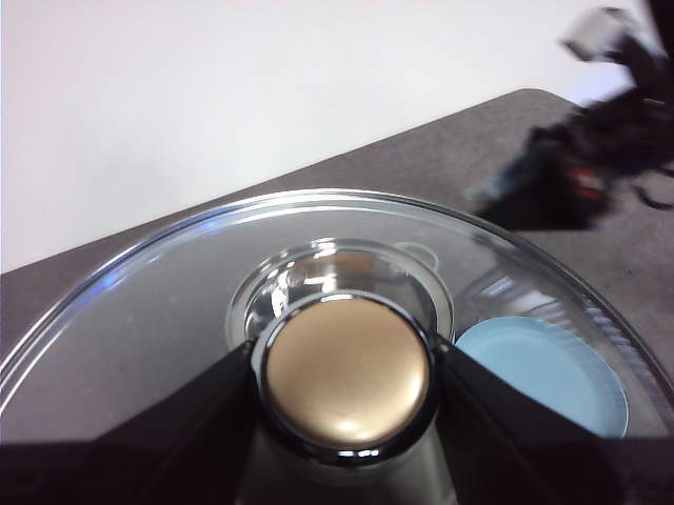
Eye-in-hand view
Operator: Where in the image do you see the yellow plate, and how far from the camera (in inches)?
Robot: This photo doesn't show any yellow plate.
Operator: Estimate the distance from the camera to pixel [21, 195]. Give it in inches. Roughly is fine. Reply in plain English.
Robot: 28 inches from the camera.
Operator: Does this frame include the lid? Reply YES or NO.
Robot: YES
Operator: depth of pixel [166, 186]
Give it in inches. Roughly is fine. Reply in plain English.
Robot: About 33 inches from the camera.
